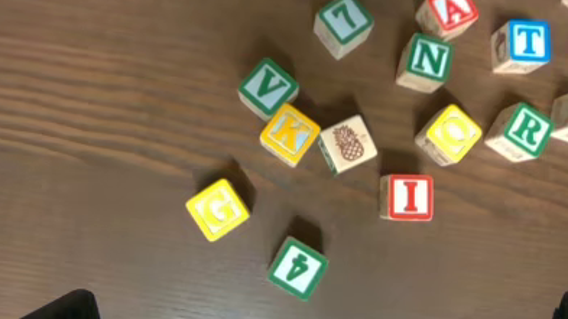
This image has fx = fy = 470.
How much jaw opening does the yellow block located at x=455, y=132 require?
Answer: 2.9 cm
